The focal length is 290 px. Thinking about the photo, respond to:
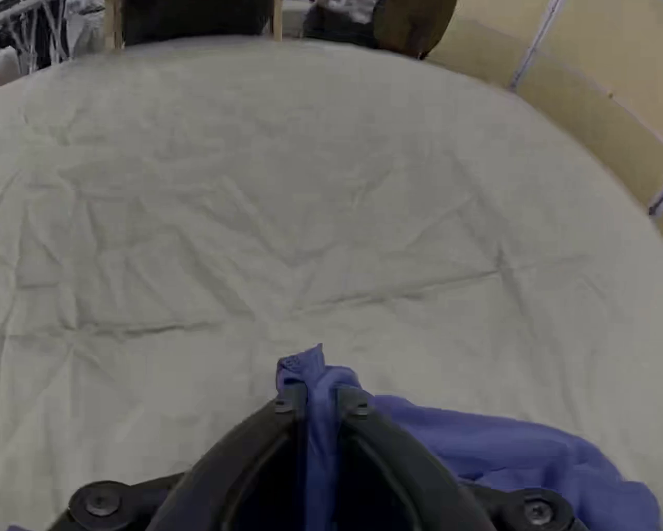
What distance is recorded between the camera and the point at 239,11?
55.7 centimetres

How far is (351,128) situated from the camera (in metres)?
0.311

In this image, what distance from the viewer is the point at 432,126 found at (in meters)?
0.382

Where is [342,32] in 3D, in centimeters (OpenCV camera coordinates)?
(5.6, -104.3, 105.7)

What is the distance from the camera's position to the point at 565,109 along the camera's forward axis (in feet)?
3.380

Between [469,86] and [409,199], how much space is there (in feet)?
2.356

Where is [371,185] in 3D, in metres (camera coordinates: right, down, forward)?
(0.035, -0.070, 0.249)

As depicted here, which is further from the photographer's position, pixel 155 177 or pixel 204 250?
pixel 155 177

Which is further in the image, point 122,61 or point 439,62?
point 439,62

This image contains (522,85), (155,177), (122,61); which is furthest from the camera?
(522,85)

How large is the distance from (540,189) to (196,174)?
1.462ft

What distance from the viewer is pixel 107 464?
0.089 meters

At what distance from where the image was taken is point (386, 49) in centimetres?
104.4

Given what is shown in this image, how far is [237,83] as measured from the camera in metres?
0.339

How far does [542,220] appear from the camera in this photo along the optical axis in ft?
0.987

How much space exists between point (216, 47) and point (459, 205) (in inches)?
21.92

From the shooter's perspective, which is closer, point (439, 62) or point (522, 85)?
point (522, 85)

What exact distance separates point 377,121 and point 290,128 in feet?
0.405

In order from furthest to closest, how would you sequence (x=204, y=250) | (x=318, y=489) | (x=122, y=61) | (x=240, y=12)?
(x=240, y=12), (x=122, y=61), (x=204, y=250), (x=318, y=489)

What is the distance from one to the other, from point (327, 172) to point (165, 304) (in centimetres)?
16.9

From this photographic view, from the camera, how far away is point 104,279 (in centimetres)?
14.2

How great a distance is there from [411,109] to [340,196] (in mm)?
281

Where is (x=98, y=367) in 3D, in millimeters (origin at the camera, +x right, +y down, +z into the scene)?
(-118, 53, 114)
